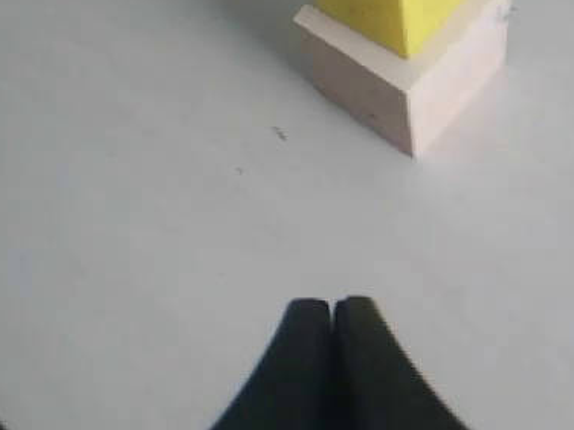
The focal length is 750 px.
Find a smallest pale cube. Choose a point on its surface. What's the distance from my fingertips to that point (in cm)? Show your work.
Where the fingertips would meet: at (333, 357), depth ≈ 12.0 cm
Smallest pale cube: at (408, 99), depth ≈ 36.9 cm
Ahead = object depth - fingertip depth = 36.9 - 12.0 = 24.9 cm
Right of the fingertips ≈ 4.0 cm
Down from the fingertips ≈ -5.7 cm
Total distance = √(ahead² + right² + down²) = √(24.9² + 4.0² + (-5.7)²) = 25.9 cm
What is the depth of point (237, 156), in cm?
45.3
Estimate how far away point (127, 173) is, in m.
0.461
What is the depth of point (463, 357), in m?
0.380
